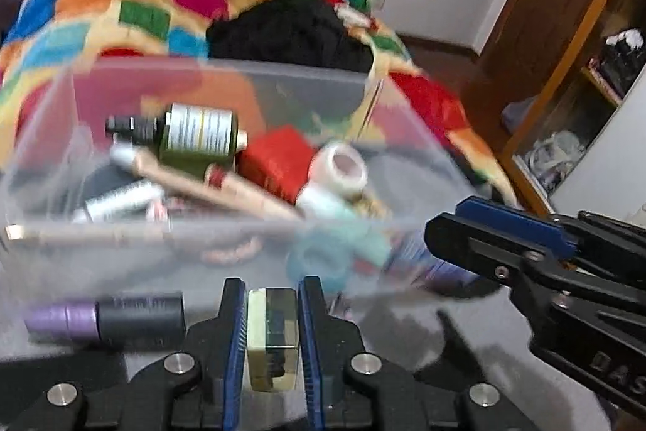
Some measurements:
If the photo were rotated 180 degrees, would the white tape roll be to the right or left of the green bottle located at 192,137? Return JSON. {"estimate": "left"}
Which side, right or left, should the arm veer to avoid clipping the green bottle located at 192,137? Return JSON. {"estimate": "right"}
